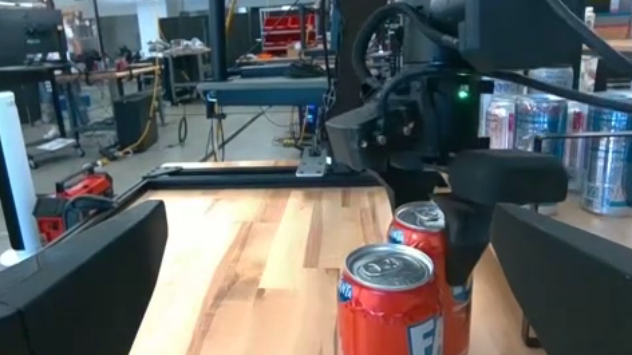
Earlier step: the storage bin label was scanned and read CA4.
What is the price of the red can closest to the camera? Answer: Cannot be determined from the photo.
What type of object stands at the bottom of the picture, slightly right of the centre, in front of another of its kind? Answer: A red beverage can.
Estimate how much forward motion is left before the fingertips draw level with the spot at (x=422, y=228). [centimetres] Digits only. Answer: 18
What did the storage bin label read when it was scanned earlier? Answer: The storage bin label read CA4.
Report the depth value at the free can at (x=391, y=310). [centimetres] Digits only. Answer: 24
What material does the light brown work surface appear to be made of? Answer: Wood.
